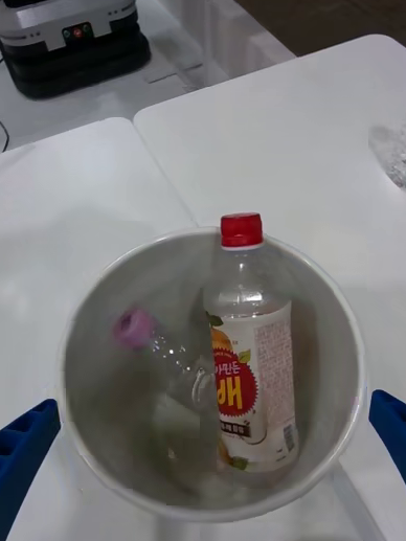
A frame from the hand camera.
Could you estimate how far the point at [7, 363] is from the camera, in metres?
0.519 m.
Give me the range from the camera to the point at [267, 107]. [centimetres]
78.4 cm.
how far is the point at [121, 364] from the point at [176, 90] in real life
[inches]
79.0 in.
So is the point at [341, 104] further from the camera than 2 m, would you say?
No.
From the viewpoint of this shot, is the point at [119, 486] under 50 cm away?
Yes.
